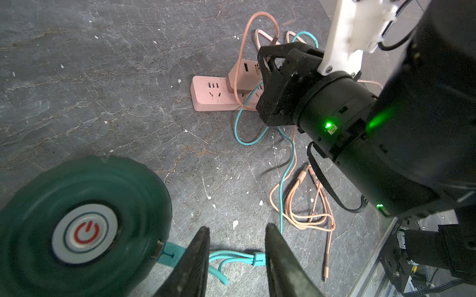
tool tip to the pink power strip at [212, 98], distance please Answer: Approximately 0.190 m.
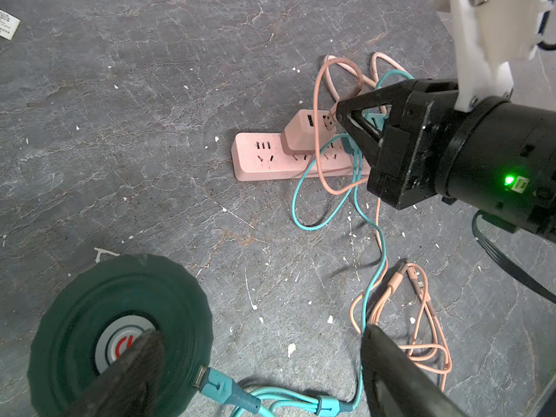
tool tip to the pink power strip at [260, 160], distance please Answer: Approximately 0.204 m.
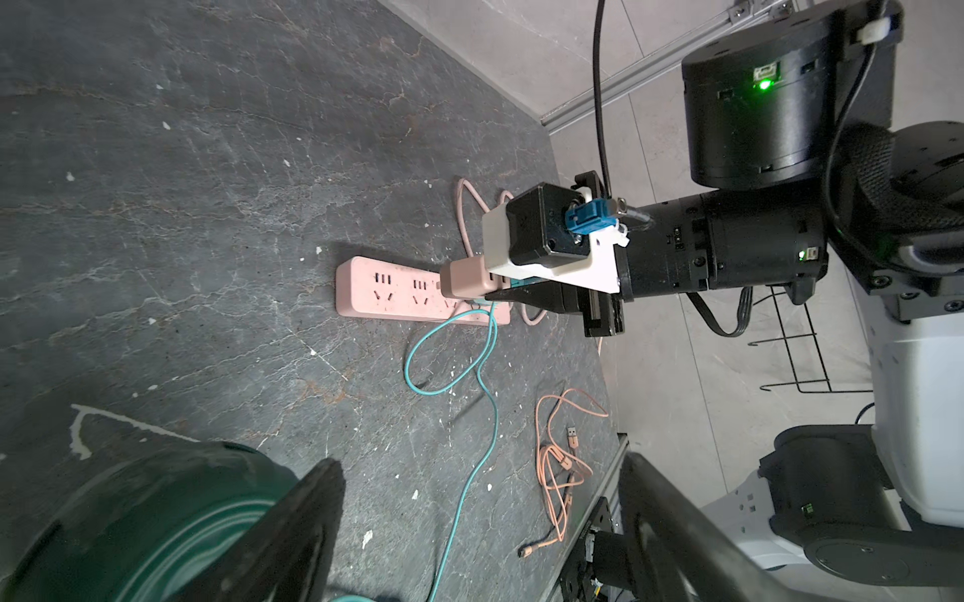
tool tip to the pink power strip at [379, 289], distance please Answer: Approximately 0.213 m.
